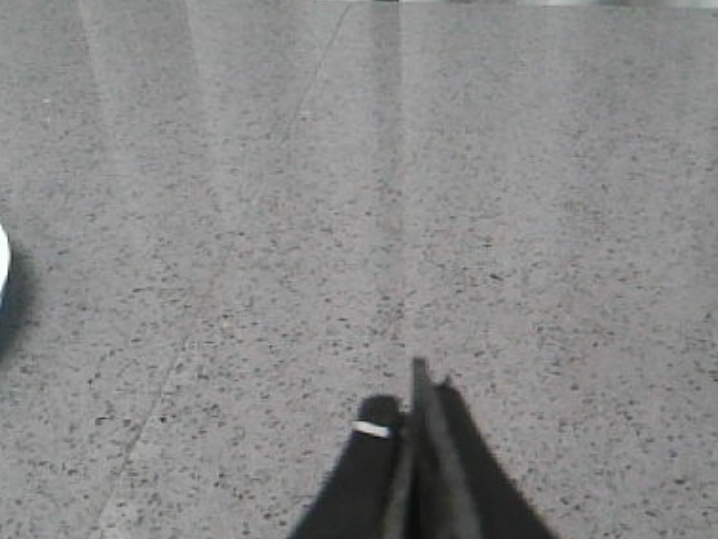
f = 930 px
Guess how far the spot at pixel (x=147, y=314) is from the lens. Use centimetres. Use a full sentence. The spot at pixel (x=147, y=314) lies at roughly 39.6 cm from the camera.
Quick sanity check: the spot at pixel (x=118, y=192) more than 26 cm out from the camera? yes
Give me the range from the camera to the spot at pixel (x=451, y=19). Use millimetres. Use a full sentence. In camera coordinates, the spot at pixel (x=451, y=19) has a depth of 670 mm.
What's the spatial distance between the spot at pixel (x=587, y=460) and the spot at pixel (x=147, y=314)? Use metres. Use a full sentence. The distance separating the spot at pixel (x=587, y=460) and the spot at pixel (x=147, y=314) is roughly 0.188 m.
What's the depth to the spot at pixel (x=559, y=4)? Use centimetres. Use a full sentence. Looking through the camera, the spot at pixel (x=559, y=4) is about 69.3 cm away.
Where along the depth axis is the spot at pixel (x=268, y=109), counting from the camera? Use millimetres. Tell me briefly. The spot at pixel (x=268, y=109) sits 555 mm from the camera.
